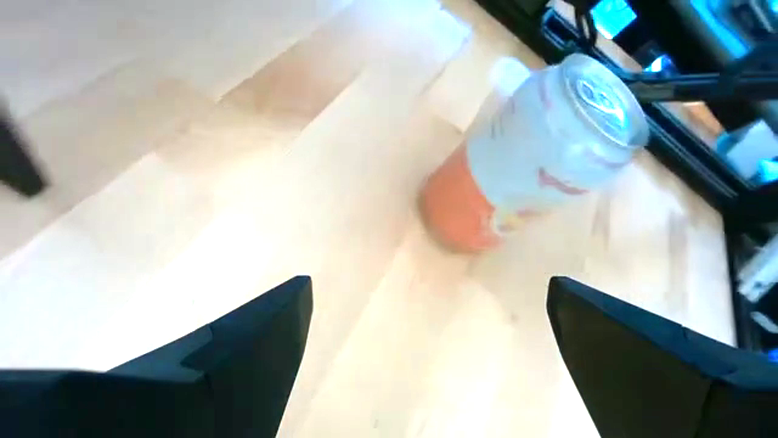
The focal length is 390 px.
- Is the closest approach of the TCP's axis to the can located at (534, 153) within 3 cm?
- no
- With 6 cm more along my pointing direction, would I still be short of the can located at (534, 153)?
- yes
